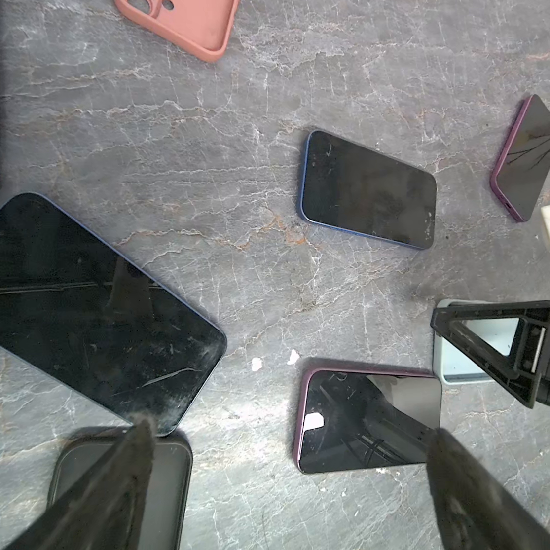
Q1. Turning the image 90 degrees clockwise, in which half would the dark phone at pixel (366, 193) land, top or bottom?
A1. Bottom.

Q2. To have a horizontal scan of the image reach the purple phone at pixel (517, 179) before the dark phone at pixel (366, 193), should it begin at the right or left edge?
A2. Right.

